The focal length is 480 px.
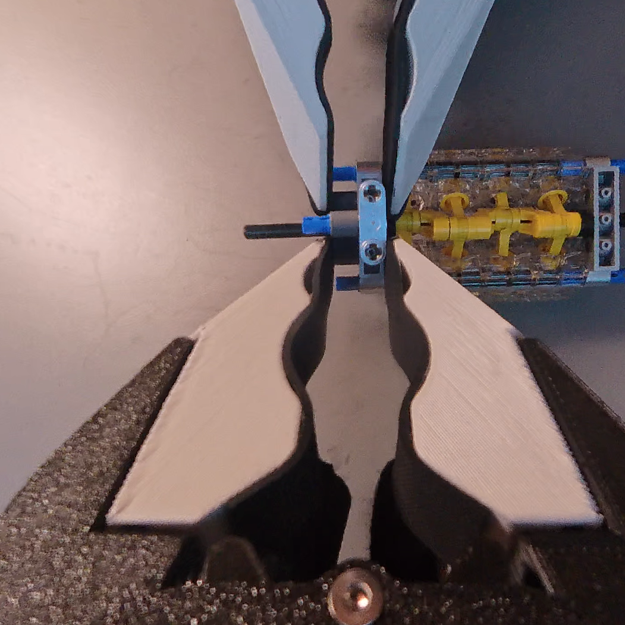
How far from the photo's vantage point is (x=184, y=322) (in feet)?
0.616

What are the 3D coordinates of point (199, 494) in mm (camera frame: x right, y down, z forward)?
(-15, 25, 70)

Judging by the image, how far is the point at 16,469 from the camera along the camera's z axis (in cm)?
18.1

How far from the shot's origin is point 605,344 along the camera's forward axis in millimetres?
156

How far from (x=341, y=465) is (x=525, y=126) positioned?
15.2cm

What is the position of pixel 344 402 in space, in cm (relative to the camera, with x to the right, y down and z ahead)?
(1.2, 3.1, 16.8)

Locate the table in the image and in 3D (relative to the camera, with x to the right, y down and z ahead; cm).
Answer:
(41, 156), at (-11.8, -7.0, 22.4)

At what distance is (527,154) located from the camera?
5.84 inches

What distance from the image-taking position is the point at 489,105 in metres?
0.193

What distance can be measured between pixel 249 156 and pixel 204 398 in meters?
0.146

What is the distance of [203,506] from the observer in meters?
0.068

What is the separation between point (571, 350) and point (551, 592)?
12.2 cm

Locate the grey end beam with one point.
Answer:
(371, 227)

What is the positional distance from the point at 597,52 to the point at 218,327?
20.5 centimetres

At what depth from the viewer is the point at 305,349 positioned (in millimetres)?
101

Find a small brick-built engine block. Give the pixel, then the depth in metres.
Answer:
[505, 224], 0.144 metres

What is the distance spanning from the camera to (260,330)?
0.099m
